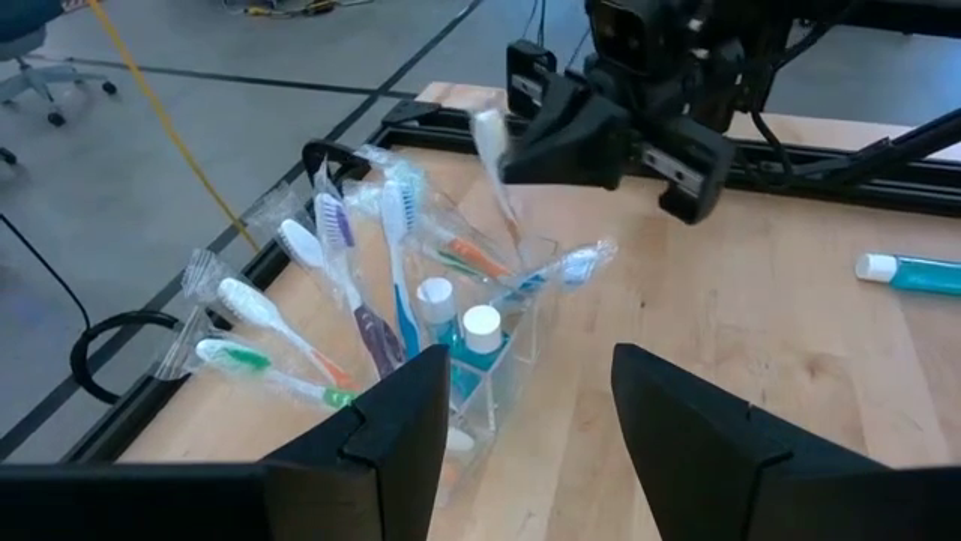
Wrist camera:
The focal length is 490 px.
How much should the claw move across and up or down to aim at the white toothbrush at 491,139 (centimeters)? Round it.
=> 1 centimeter to the left, 3 centimeters up
How far ahead of your fingertips is the white toothbrush at 491,139, counting only the way the gripper faces (centimeters)? Round it.
=> approx. 22 centimeters
